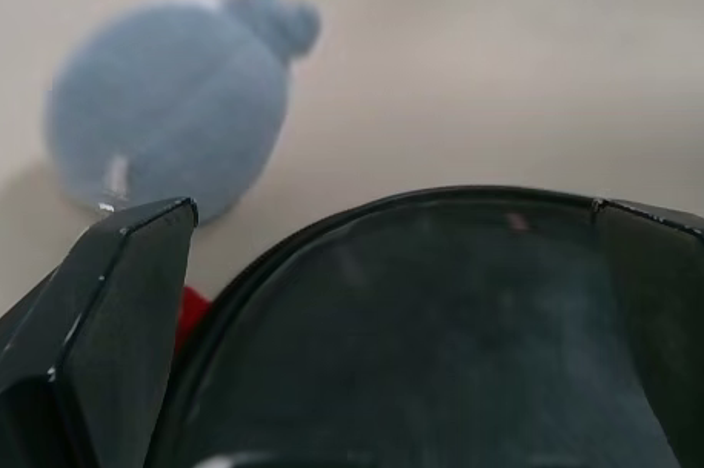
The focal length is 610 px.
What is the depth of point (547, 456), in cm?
15.3
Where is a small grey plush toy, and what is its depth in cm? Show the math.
Position in the image: (168, 106)
Edges: (77, 50), (278, 130)
Size in pixels = √((278 − 77)² + (130 − 50)²) = 216 px
Actual size ≈ 7.1 cm
Depth = focal length × actual size ÷ size in pixels = 610 × 7.1 ÷ 216 = 20.1 cm
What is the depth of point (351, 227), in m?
0.206
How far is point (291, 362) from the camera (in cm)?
17.2
